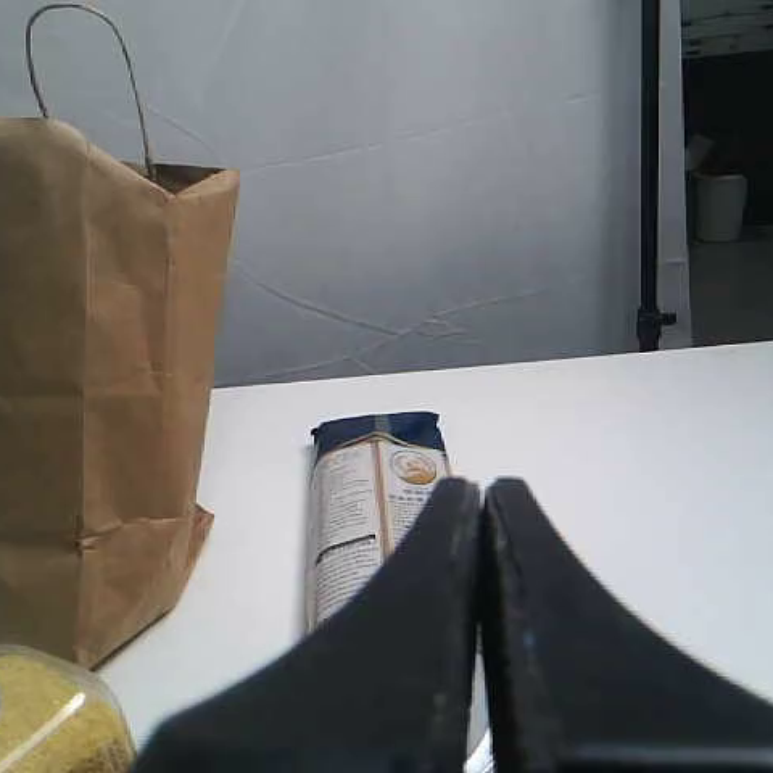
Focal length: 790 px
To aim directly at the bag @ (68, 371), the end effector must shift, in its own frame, down.
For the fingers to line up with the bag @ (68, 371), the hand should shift 7.4 inches to the left.
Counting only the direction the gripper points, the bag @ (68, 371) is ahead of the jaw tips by 10.0 inches.
